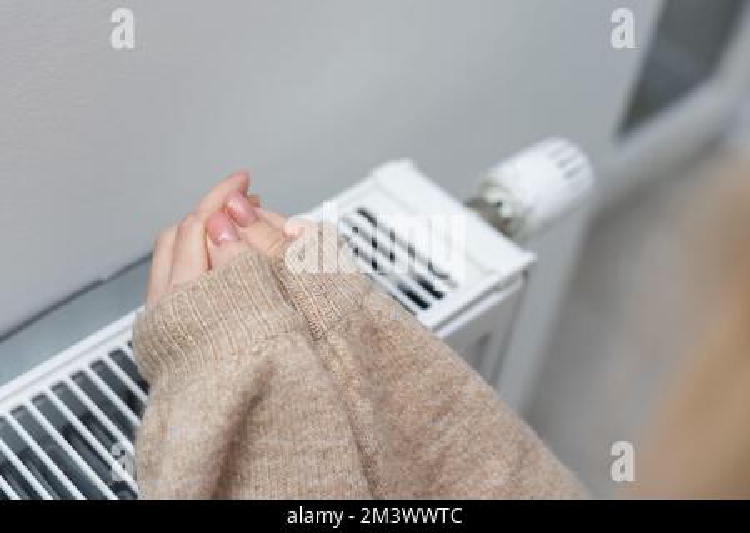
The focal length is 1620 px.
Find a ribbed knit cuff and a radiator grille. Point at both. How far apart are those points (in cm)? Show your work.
Ribbed knit cuff: pixel (214, 318), depth ≈ 85.5 cm
Radiator grille: pixel (392, 255), depth ≈ 106.7 cm
Gap across the image ≈ 10.3 cm
Depth gap = 106.7 − 85.5 = 21.2 cm
Distance = √(gap across the image² + depth gap²) = √(10.3² + 21.2²) = 23.6 cm
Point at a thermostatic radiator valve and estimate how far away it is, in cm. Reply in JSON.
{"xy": [534, 189], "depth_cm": 113.9}
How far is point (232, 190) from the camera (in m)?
0.947
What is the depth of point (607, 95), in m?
1.394
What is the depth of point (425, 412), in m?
0.890
